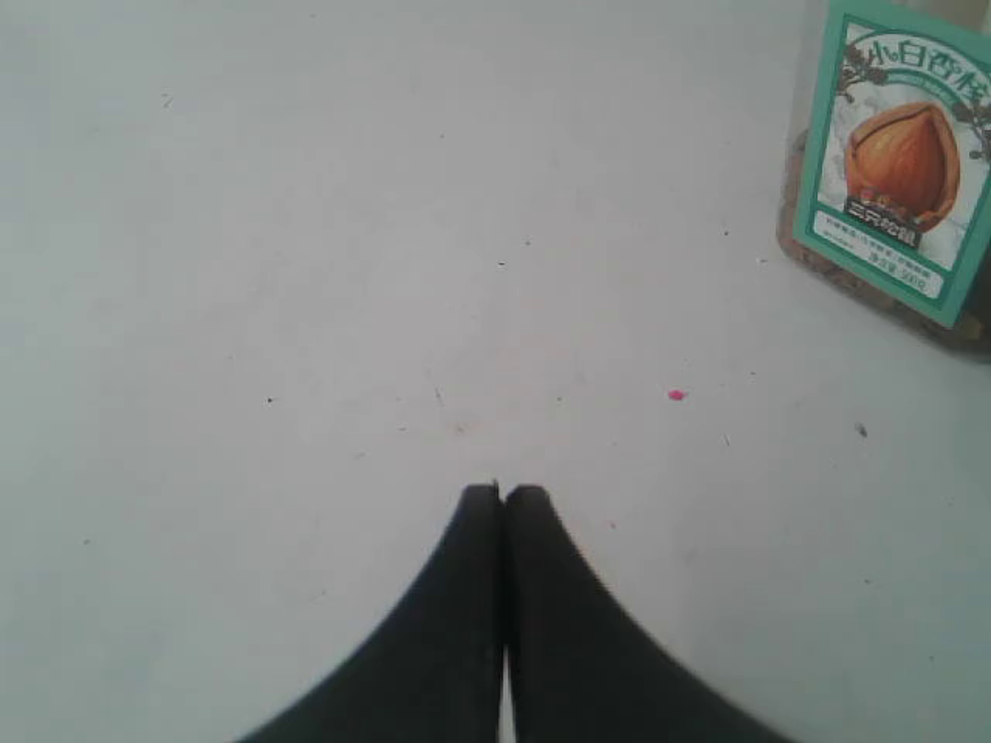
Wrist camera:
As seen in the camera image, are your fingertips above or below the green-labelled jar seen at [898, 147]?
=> below
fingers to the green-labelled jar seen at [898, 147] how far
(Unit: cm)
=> about 16.3 cm
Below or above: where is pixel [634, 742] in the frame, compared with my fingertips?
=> below
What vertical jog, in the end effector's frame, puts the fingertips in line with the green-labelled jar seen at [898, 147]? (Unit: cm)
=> up 4.7 cm
